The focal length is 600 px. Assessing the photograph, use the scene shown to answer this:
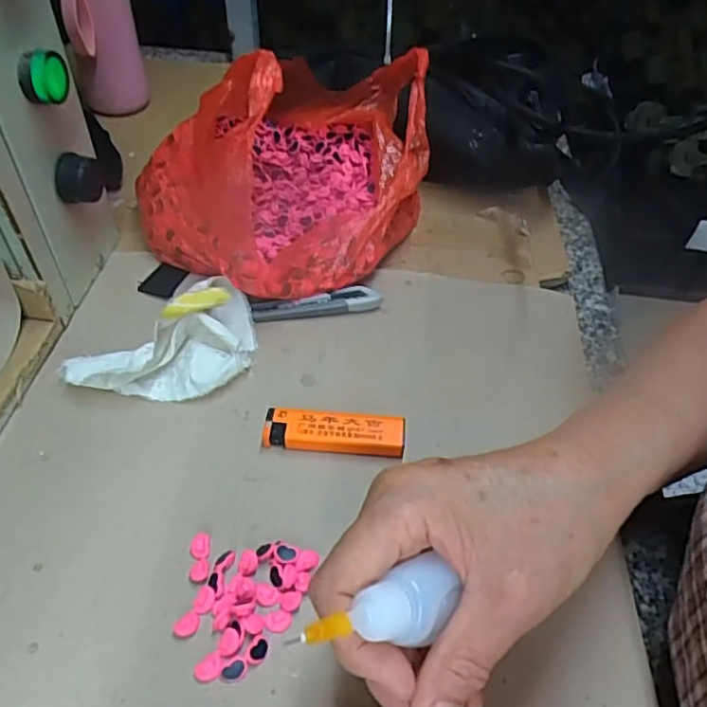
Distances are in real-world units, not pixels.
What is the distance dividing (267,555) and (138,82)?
533 mm

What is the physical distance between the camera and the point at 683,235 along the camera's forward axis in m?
1.49

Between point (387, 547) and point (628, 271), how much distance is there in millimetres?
1570

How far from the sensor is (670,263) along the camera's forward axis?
1539mm

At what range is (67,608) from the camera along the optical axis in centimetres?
28.7

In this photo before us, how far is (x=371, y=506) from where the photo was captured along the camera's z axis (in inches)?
8.08

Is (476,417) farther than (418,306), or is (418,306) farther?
(418,306)

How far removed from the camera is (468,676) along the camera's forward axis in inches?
7.73

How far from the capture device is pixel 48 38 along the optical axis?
349mm

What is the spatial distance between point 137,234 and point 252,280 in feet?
0.47

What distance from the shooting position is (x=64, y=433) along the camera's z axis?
1.171 ft

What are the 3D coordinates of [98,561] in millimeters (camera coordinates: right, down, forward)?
(-129, 105, 303)

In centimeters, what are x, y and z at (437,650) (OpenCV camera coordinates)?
(2.8, 9.9, 20.0)

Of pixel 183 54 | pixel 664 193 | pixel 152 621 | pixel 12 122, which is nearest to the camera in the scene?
pixel 152 621

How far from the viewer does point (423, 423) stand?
0.36m

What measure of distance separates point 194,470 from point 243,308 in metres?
0.12

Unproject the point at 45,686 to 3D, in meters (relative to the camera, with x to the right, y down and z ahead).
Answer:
(-0.135, 0.146, 0.263)

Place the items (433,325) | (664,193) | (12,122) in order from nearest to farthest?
(12,122) → (433,325) → (664,193)

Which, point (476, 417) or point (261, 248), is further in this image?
point (261, 248)

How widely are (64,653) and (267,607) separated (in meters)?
0.09

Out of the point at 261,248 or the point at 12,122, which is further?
the point at 261,248

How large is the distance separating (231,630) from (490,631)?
132mm

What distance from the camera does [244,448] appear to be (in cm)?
34.9
